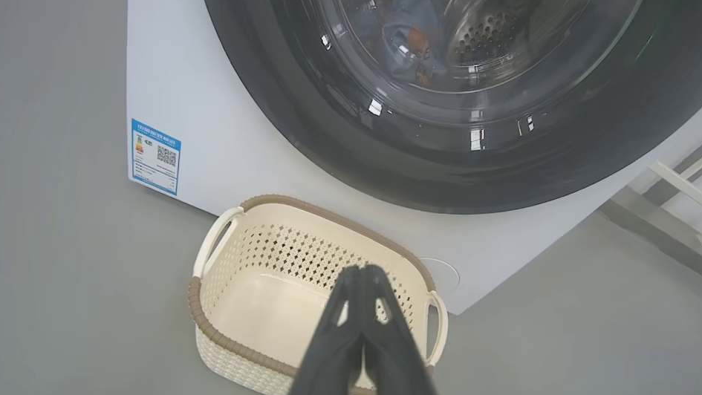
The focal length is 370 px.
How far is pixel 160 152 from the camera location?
49.1 cm

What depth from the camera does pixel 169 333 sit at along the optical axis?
0.43 meters

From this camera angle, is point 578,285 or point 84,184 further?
point 578,285

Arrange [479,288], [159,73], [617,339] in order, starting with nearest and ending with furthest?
[159,73], [479,288], [617,339]

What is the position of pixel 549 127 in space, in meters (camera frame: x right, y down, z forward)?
(0.198, -0.070, 0.349)

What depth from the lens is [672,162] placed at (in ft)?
3.98

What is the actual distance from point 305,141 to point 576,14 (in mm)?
290

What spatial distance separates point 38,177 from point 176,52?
288mm

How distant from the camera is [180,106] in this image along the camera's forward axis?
1.442 feet

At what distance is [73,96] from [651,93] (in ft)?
2.62

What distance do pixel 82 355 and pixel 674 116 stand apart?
62.6 centimetres

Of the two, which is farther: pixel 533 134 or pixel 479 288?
pixel 479 288

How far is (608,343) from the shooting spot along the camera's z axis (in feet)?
2.44

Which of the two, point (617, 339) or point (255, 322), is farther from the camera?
point (617, 339)

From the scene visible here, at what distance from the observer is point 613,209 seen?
3.974ft

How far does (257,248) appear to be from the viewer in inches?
20.28

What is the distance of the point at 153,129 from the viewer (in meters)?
0.47

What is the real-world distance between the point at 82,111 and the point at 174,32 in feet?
1.13

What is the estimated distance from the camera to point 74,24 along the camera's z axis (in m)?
0.74

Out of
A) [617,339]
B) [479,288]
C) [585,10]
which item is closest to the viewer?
[585,10]

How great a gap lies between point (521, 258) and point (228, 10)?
47.0 cm

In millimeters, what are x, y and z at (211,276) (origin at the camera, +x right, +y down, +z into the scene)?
(-155, 89, 408)

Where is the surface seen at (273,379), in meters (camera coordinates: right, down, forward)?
(-0.074, 0.177, 0.346)
